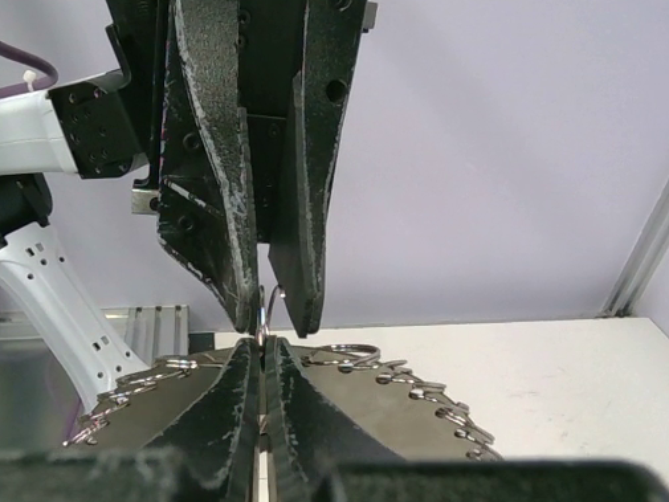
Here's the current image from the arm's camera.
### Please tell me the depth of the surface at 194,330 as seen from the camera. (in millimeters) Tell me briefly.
Along the camera's viewing axis, the surface at 194,330 is 864 mm out.

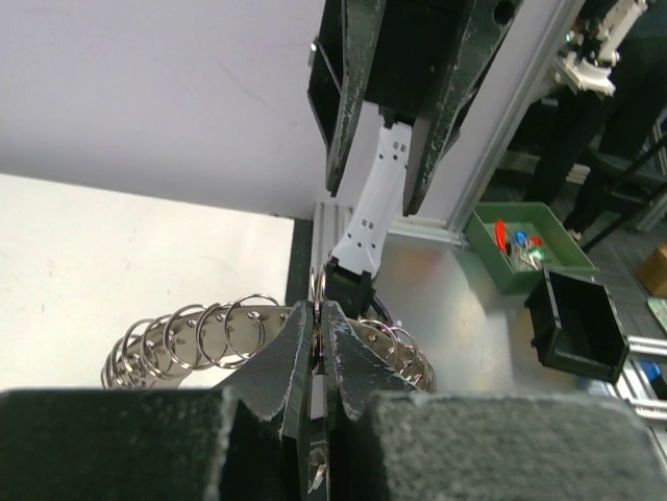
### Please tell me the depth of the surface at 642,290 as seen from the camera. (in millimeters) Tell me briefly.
Along the camera's viewing axis, the surface at 642,290 is 2292 mm out.

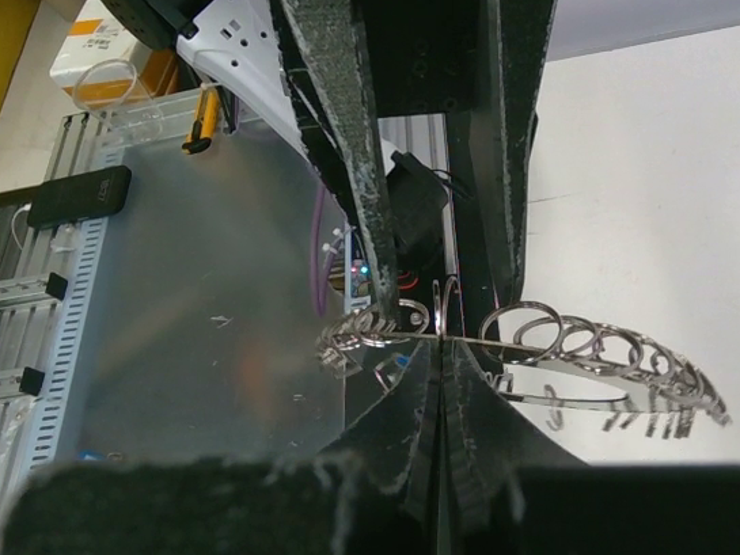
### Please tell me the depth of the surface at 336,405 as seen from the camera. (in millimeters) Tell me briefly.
Along the camera's viewing axis, the surface at 336,405 is 611 mm out.

